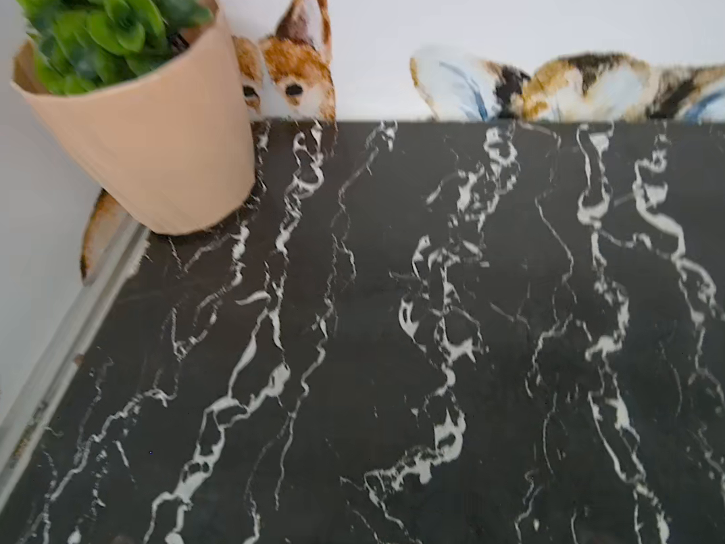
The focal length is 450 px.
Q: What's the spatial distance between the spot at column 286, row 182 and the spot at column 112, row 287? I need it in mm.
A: About 153 mm.
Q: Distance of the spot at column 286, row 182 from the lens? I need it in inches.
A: Roughly 15.1 in.
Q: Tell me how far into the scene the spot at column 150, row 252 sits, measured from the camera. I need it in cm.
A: 35.3 cm, roughly.
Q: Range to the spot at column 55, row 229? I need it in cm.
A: Roughly 38.8 cm.
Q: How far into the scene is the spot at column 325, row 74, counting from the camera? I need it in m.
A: Close to 0.430 m.
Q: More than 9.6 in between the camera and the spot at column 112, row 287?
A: Yes.
